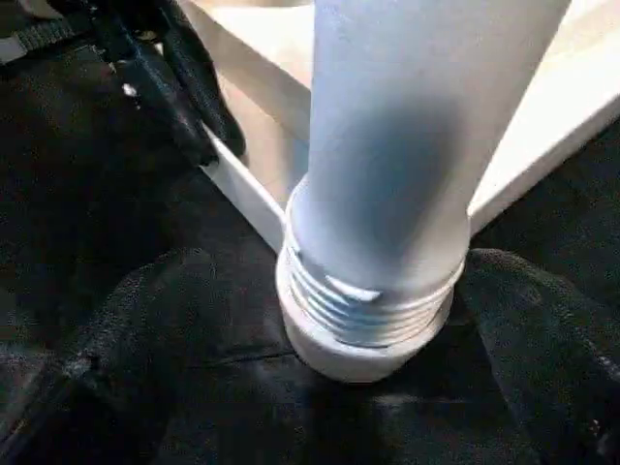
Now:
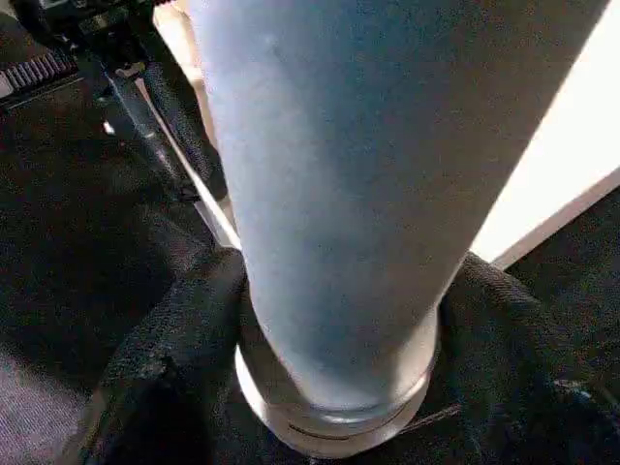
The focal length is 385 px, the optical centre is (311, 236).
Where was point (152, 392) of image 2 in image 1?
on the gripper
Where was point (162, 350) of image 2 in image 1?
on the gripper
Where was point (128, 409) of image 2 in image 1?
on the gripper
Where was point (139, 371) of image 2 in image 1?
on the gripper
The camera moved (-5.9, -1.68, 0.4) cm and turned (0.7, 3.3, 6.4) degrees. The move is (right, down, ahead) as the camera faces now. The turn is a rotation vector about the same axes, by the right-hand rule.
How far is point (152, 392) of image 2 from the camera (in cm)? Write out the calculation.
In image 1: it moves with the camera, so can't triangulate
Depth ≈ 6.0 cm
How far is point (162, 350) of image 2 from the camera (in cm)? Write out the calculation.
In image 1: it moves with the camera, so can't triangulate
Depth ≈ 6.6 cm
